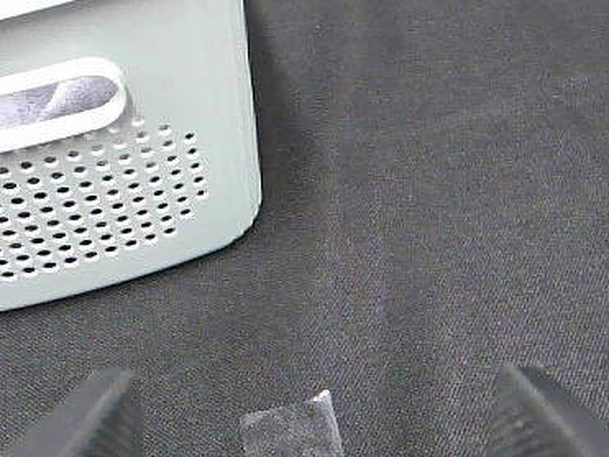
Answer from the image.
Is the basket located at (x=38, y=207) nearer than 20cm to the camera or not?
No

